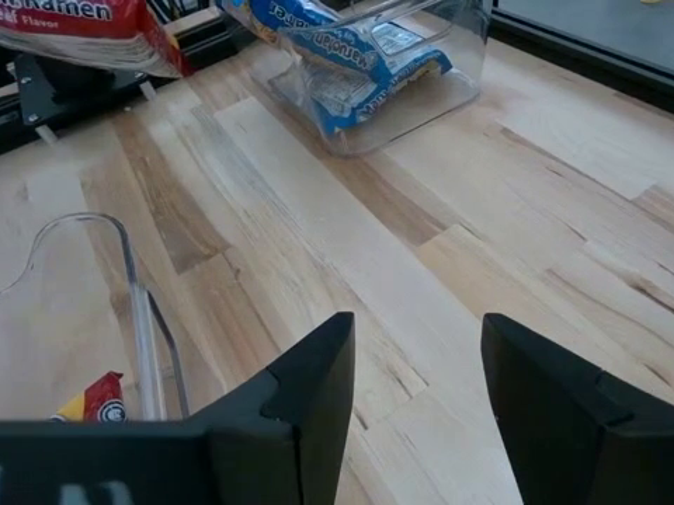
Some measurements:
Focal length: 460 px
Point [374, 70] and point [552, 436] differ in depth, and the closer of them is point [552, 436].
Seen from the camera, point [347, 129] lies at a depth of 37.1 cm.
Looking at point [177, 267] and point [589, 465], the one further back is point [177, 267].
Seen from the camera, point [624, 125] lies at a depth of 31.6 cm.
The distance from the camera to point [409, 337] is 23.8 cm.
